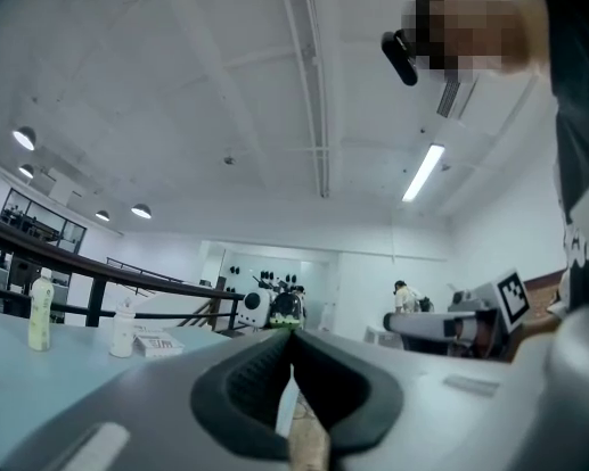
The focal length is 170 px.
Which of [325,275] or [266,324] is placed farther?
[325,275]

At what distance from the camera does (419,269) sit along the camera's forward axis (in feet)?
10.431

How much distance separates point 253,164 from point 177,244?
3.475 m

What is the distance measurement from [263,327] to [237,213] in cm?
332.2

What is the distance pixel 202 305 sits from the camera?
127.38 inches

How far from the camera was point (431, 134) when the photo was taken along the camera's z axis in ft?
6.753

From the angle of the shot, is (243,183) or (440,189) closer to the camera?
(440,189)

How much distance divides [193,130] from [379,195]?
4207 mm

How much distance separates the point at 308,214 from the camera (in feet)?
13.179

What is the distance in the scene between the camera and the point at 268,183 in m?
4.064

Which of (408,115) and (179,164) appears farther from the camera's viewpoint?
(179,164)

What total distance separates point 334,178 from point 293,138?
1.168 m

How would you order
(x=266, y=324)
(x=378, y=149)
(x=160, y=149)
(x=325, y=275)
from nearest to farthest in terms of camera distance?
1. (x=266, y=324)
2. (x=378, y=149)
3. (x=160, y=149)
4. (x=325, y=275)

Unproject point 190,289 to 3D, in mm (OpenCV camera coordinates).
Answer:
(-755, 390, 1091)

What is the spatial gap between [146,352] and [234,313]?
4.867 feet

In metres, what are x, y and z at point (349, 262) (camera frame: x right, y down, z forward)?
(1.166, 0.564, 3.526)

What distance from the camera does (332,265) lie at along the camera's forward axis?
5.468 meters

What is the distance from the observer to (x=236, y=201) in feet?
14.629

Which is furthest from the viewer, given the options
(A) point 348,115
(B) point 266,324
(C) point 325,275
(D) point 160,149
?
(C) point 325,275

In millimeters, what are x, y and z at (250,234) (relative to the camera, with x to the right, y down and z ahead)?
(-1078, -19, 4070)

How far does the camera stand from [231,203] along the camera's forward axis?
448.1cm

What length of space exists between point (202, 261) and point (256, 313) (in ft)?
12.093

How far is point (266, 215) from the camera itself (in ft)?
13.710
